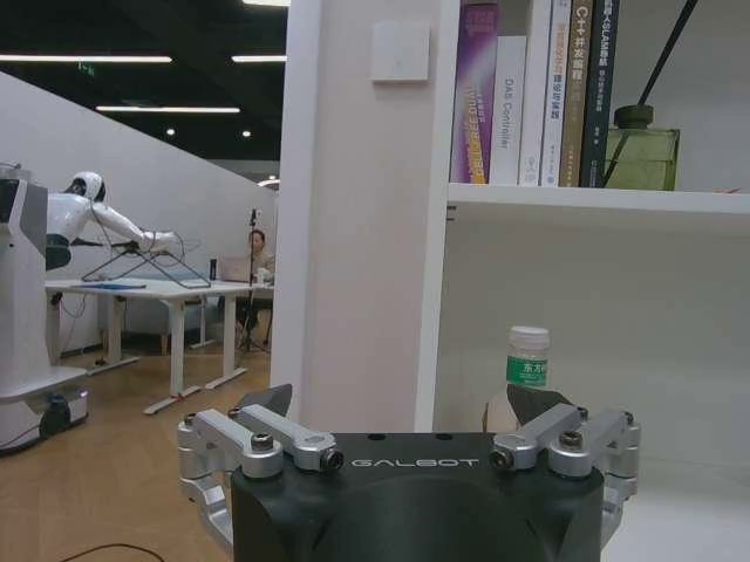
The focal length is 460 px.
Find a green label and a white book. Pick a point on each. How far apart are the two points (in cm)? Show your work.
Green label: pixel (524, 371), depth ≈ 46.6 cm
White book: pixel (511, 46), depth ≈ 49.3 cm
Offset in the image plane ≈ 34.5 cm
Depth offset = 49.3 − 46.6 = 2.7 cm
Distance = √(offset in the image plane² + depth offset²) = √(34.5² + 2.7²) = 34.6 cm
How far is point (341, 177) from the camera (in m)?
0.72
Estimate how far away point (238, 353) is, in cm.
452.4
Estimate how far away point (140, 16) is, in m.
5.15
